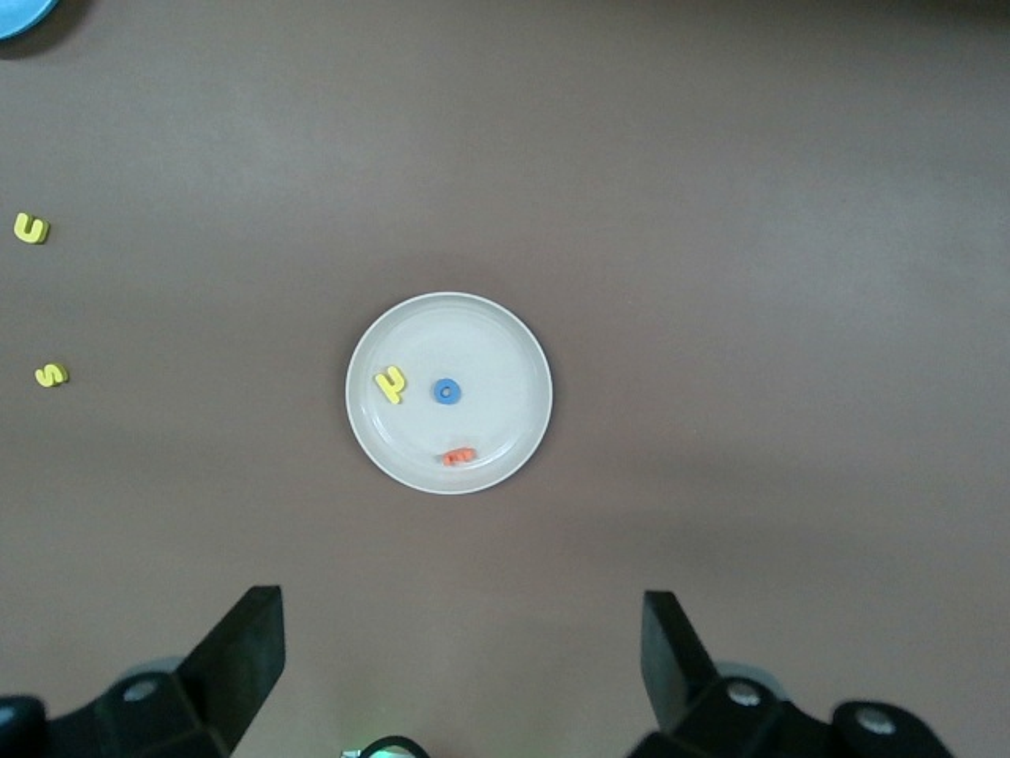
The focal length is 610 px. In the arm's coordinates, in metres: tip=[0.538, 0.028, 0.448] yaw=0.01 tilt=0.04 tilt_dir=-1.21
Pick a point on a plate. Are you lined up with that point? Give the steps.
Plate: at (450, 394)
Spot straight below the gripper: (487, 374)
Error right in the image ≈ -0.037 m
Error up in the image ≈ -0.019 m
Image right, in the arm's axes = (cos(yaw), sin(yaw)) = (cos(0.01), sin(0.01)) = (1.000, 0.010)
Image up, in the arm's axes = (-sin(yaw), cos(yaw)) = (-0.010, 1.000)
Move = error right × image right + error up × image up = -0.037 × (1.000, 0.010) + (-0.019) × (-0.010, 1.000) = (-0.037, -0.019) m
New position = tip + move = (0.538, 0.028) + (-0.037, -0.019) = (0.501, 0.009) m
Length of the move = √((-0.037)² + (-0.019)²) = 0.042 m
Lined up (within 0.02 m)? 0.042 ≥ 0.02, so no
